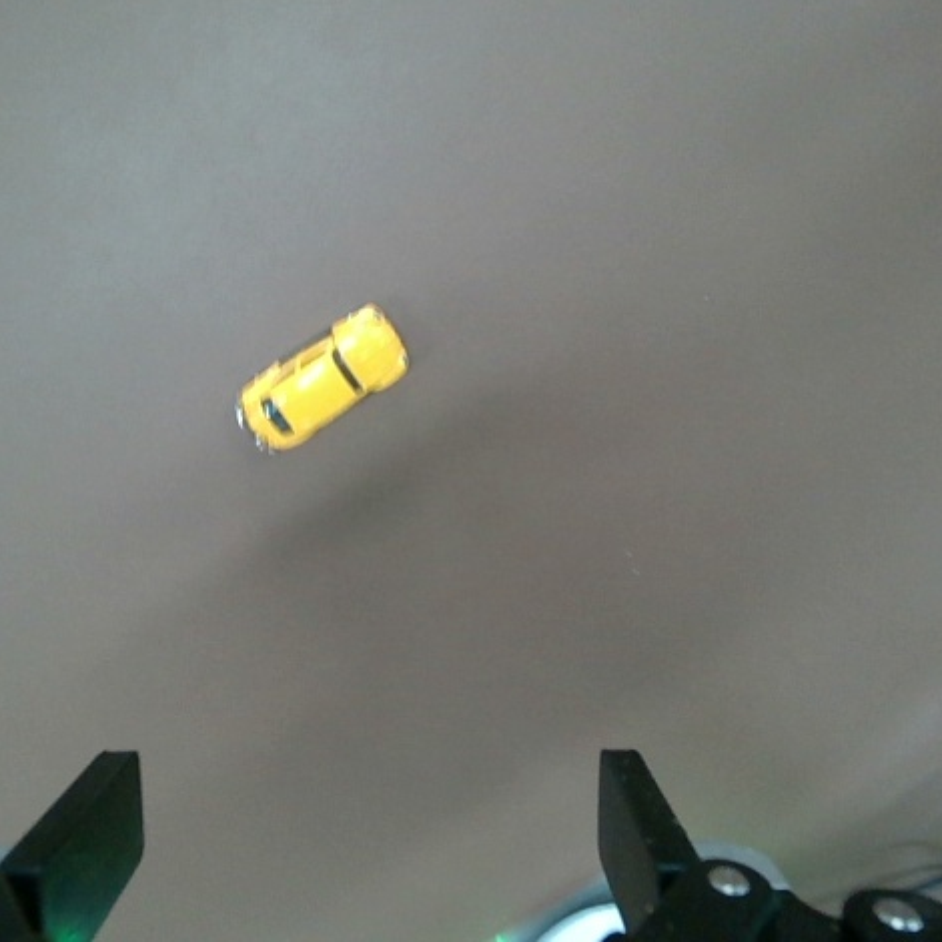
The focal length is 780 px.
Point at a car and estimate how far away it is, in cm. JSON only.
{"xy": [359, 359], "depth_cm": 45.6}
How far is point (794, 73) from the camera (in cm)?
47.6
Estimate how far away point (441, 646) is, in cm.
54.7
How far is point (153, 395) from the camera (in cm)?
46.8
